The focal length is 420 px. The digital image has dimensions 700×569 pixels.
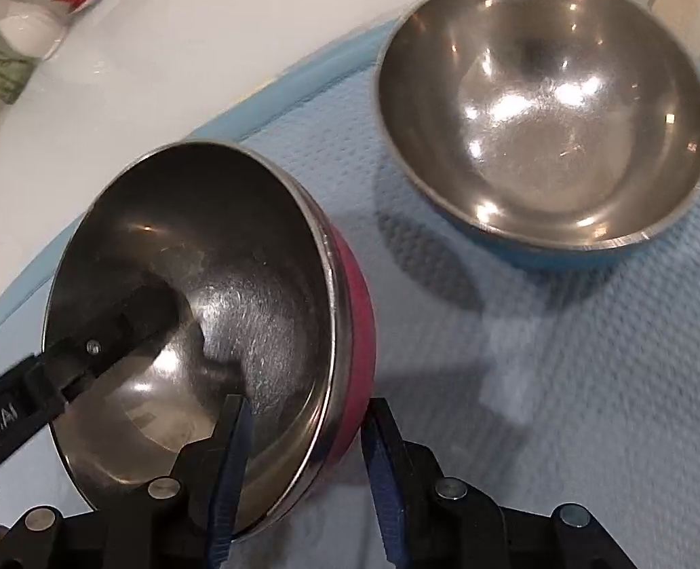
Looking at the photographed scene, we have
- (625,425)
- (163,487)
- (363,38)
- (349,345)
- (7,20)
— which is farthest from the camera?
(7,20)

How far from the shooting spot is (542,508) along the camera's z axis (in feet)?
0.426

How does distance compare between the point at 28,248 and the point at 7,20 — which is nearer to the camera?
the point at 28,248

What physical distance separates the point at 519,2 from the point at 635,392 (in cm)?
15.7

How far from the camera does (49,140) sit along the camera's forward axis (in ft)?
1.231

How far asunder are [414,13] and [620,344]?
0.143 meters

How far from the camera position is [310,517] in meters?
0.162

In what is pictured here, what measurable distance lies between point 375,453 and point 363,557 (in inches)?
3.55

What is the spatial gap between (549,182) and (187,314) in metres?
0.152

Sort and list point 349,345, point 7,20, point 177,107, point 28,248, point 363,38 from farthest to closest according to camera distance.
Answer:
point 7,20, point 28,248, point 177,107, point 363,38, point 349,345

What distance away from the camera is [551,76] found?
14.4 centimetres

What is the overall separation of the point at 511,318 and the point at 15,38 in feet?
2.500

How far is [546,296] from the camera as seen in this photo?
149mm

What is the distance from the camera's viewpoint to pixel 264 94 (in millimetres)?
223

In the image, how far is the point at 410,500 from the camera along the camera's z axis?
7.3 cm

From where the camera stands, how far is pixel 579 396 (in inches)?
5.35

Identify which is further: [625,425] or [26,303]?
[26,303]

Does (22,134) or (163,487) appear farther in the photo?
(22,134)

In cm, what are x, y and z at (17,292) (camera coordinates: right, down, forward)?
(-31.2, 0.5, 30.4)

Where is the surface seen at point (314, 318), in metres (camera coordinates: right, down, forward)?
(-0.012, 0.011, 0.141)

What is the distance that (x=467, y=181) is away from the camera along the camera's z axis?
6.17 inches

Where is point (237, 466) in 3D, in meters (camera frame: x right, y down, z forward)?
(-0.026, 0.043, 0.089)

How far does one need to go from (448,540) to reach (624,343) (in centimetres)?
11.2
